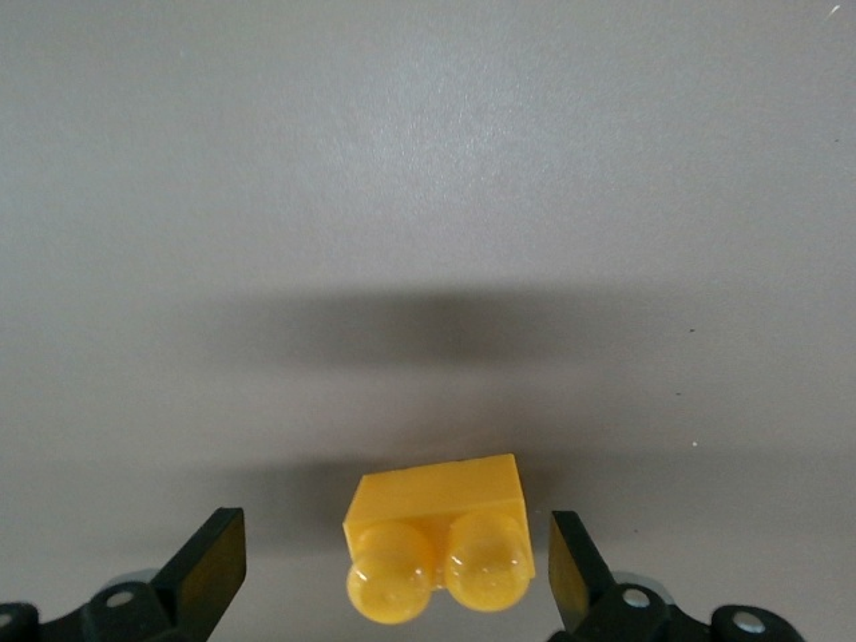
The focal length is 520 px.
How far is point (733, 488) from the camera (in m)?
0.206
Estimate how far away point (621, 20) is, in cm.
17.8
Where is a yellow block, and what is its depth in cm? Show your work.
Location: (432, 527)
Edges: (350, 552), (527, 529)
Size in the image = sqrt((527 - 350)**2 + (552 - 529)**2) = 178 px
Actual size ~ 5.9 cm
Depth = focal length * actual size / size in the image = 520 * 5.9 / 178 = 17.2 cm
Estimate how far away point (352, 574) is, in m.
0.167
